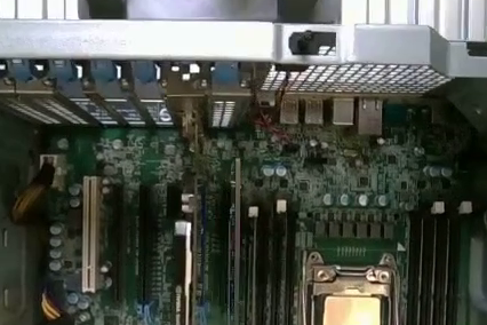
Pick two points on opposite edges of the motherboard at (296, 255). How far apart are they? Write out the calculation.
True size: about 32.1 cm
Edge pixels: (44, 245), (464, 262)
Size in the image = sqrt((464 - 44)^2 + (262 - 245)^2) = 420 px
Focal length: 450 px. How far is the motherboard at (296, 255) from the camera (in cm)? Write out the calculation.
Distance = focal length * true size / size in the image = 450 * 32.1 / 420 = 34.4 cm
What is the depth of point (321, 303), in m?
0.34
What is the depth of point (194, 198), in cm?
27.1
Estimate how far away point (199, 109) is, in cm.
26.6
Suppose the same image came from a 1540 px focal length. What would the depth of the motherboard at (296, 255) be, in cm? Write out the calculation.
Distance = focal length * true size / size in the image = 1540 * 32.1 / 420 = 117.7 cm
